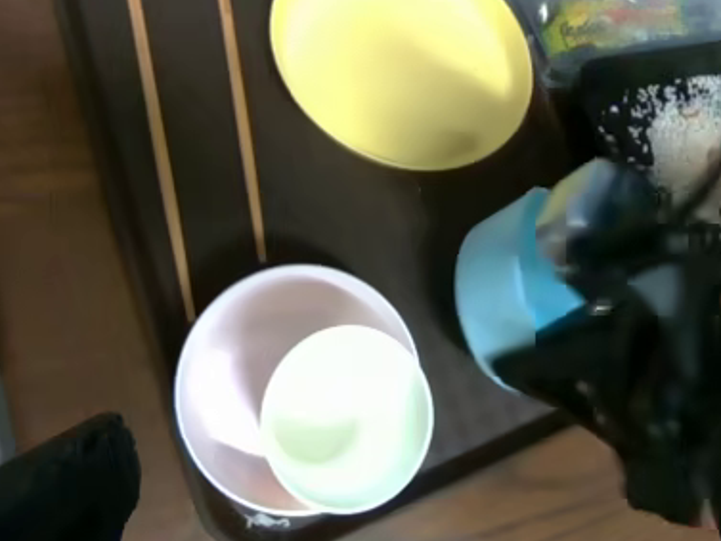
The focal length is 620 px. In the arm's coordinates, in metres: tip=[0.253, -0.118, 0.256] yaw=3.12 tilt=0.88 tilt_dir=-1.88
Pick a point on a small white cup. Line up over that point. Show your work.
Small white cup: pixel (347, 417)
Spot straight below the gripper: (273, 464)
Error right in the picture ≈ 0.030 m
Error up in the picture ≈ 0.020 m
Picture right, in the arm's axes = (cos(yaw), sin(yaw)) = (cos(3.12), sin(3.12)) = (-1.000, 0.022)
Picture up, in the arm's axes = (-sin(yaw), cos(yaw)) = (-0.022, -1.000)
Move = error right · picture right + error up · picture up = 0.030 · (-1.000, 0.022) + 0.020 · (-0.022, -1.000) = (-0.030, -0.019) m
New position = tip + move = (0.253, -0.118) + (-0.030, -0.019) = (0.223, -0.137) m
Distance to move = √((-0.030)² + (-0.019)²) = 0.036 m
Lined up already (within 0.02 m)? 0.036 ≥ 0.02, so no
